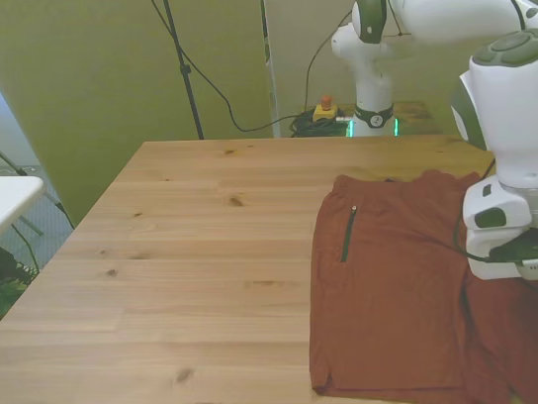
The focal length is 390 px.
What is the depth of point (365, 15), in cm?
72.4
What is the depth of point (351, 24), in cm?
76.5
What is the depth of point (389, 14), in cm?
71.1
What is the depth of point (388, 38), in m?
0.756
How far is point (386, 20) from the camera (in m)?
0.725
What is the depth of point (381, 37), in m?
0.750
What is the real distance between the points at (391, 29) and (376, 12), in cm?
4.9
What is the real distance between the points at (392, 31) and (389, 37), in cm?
1.4
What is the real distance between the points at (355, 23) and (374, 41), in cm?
4.9
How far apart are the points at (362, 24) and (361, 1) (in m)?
0.041
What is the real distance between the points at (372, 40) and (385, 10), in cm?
6.0
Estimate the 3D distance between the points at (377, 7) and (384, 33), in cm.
5.4
